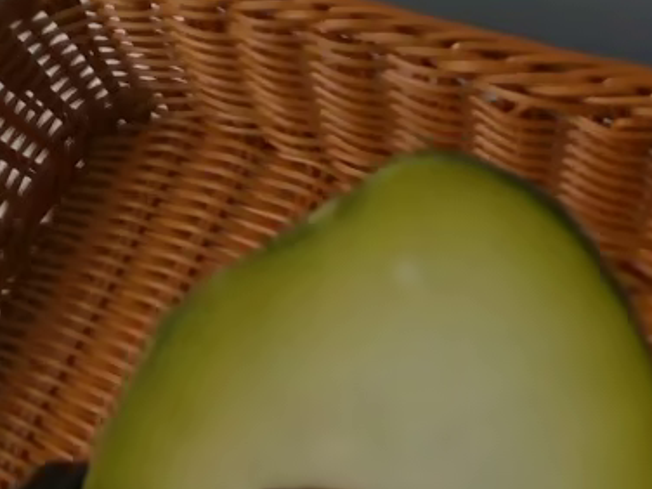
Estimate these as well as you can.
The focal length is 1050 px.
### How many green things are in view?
Just one.

### Which is farther out, the avocado @ column 427, row 382 or the basket @ column 82, row 191?
basket

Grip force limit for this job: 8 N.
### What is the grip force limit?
The grip force limit is 8 N.

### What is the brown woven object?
It is a wicker basket.

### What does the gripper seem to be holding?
It seems to be holding what looks like a cut avocado half.

